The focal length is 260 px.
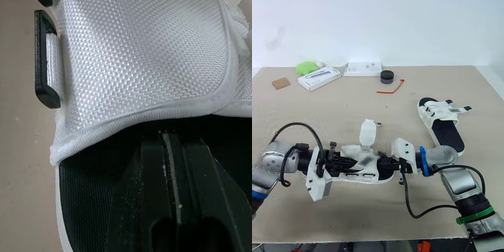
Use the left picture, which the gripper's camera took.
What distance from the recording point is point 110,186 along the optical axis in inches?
3.50

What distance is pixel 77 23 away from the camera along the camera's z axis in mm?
94

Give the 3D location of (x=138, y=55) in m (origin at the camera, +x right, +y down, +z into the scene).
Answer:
(0.004, -0.024, 0.086)

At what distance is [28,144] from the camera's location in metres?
0.143

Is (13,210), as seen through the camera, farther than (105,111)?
Yes

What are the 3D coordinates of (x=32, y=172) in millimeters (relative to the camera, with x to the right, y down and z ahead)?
(-47, 23, 135)

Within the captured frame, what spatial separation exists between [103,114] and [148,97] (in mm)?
15

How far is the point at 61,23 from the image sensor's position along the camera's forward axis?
0.327ft

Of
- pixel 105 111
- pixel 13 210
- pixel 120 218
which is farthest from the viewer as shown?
pixel 13 210

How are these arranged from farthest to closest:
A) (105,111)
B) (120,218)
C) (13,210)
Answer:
(13,210), (105,111), (120,218)

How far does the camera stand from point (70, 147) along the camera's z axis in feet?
0.291

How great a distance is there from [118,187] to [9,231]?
0.264 ft

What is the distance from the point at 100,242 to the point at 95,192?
16 millimetres

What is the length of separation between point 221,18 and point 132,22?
0.043 metres

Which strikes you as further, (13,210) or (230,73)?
(13,210)

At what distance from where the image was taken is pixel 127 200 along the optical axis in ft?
0.206

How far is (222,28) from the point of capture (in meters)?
0.104

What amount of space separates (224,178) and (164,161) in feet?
0.052

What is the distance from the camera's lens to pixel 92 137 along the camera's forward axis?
0.276 ft

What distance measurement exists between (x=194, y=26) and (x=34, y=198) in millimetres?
105

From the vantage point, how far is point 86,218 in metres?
0.088

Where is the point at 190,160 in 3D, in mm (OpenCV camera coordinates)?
(17, 9, 68)

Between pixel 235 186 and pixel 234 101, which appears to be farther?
pixel 234 101
